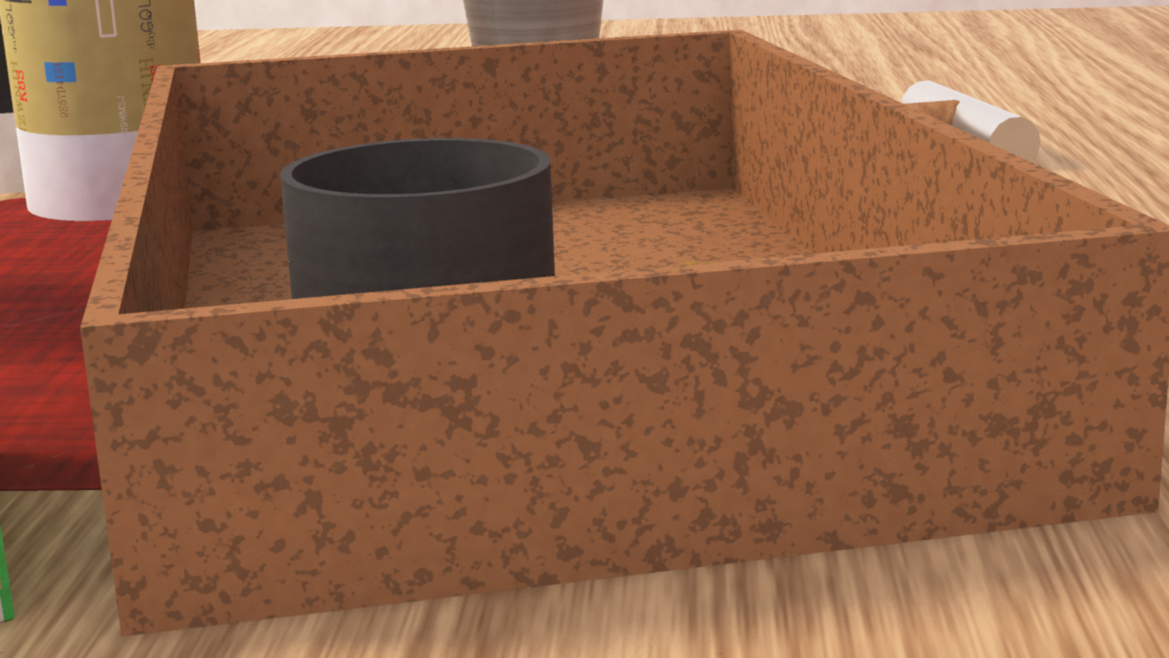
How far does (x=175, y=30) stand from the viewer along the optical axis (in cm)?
77.0

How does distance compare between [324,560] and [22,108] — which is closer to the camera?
[324,560]

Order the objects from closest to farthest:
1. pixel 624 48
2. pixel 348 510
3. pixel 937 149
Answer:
pixel 348 510 < pixel 937 149 < pixel 624 48

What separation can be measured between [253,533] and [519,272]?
0.101 meters

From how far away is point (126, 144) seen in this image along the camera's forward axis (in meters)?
0.765

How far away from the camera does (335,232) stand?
42.8 centimetres

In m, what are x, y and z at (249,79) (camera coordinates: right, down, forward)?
(-0.144, -0.107, 0.720)

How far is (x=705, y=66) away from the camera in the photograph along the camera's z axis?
29.85 inches

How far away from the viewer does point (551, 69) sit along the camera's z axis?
2.443 ft

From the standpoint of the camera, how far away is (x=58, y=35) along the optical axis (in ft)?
2.449

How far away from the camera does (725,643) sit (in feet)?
1.229

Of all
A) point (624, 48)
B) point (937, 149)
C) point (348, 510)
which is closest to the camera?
point (348, 510)

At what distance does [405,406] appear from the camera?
0.383 m

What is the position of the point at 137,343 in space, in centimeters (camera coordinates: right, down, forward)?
(-9.8, 0.3, 36.7)

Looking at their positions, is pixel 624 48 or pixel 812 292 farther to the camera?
pixel 624 48

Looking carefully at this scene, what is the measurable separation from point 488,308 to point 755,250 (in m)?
0.308

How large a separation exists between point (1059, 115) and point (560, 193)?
0.329 m

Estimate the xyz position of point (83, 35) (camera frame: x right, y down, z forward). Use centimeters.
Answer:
(-22.3, -13.1, 74.6)

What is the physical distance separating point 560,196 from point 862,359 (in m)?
0.375

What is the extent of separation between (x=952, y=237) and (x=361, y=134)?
30.5 cm

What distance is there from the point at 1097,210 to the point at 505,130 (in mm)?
362

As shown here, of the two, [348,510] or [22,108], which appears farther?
[22,108]

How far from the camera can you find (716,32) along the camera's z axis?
0.756 m
